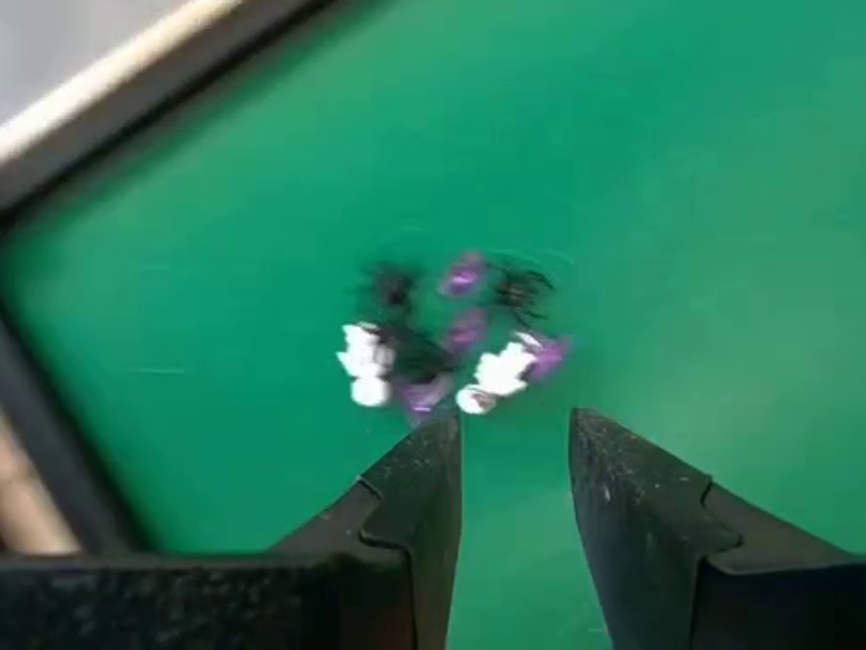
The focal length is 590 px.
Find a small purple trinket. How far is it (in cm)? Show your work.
Pixel: (464, 277)
Edges: (444, 295), (482, 256)
Span in the image = √((482 - 444)² + (295 - 256)²) = 54 px
Real span ≈ 2.4 cm
Depth = focal length × real span / span in the image = 590 × 2.4 / 54 = 26.2 cm
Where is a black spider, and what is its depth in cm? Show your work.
Pixel: (520, 289)
Edges: (514, 318), (527, 269)
Span in the image = √((527 - 514)² + (318 - 269)²) = 51 px
Real span ≈ 2.2 cm
Depth = focal length × real span / span in the image = 590 × 2.2 / 51 = 25.5 cm
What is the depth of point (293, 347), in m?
0.259
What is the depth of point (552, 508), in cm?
25.0
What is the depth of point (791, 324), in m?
0.250
